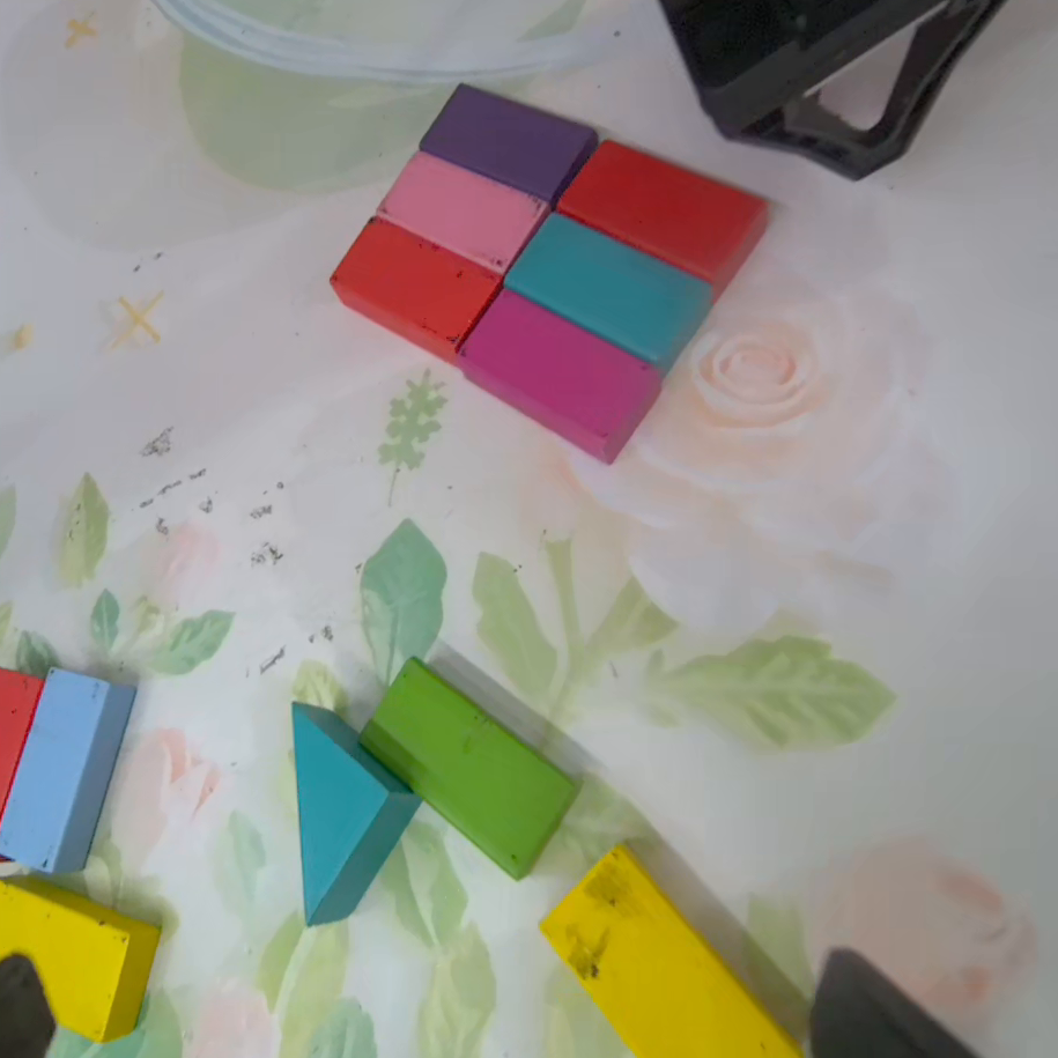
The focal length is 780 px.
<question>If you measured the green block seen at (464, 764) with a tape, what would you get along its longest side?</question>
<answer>60 millimeters</answer>
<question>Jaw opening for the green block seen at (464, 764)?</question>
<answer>29 millimeters</answer>
